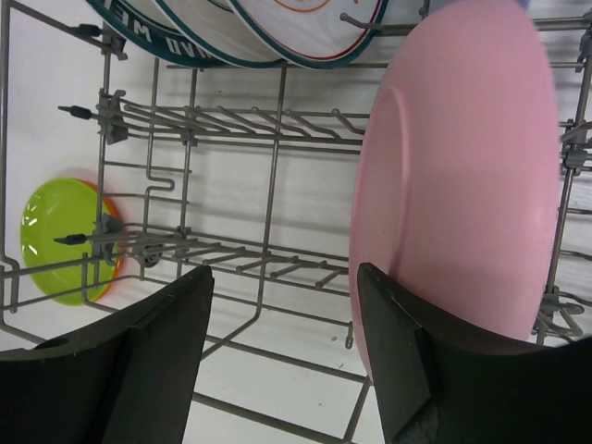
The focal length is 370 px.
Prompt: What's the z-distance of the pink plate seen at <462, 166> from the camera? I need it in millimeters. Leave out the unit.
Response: 108

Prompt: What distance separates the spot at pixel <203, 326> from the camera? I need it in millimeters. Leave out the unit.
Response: 132

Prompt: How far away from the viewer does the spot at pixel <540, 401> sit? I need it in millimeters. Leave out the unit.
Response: 42

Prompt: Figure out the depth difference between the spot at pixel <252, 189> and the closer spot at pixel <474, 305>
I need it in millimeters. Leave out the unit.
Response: 260

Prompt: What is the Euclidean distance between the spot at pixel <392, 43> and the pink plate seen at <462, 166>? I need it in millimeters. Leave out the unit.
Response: 235

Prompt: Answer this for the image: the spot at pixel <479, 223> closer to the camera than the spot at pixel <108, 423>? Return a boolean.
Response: false

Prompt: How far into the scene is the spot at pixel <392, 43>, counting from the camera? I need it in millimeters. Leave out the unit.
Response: 299

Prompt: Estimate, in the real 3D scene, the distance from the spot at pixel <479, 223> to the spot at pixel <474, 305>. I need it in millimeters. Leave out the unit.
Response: 23

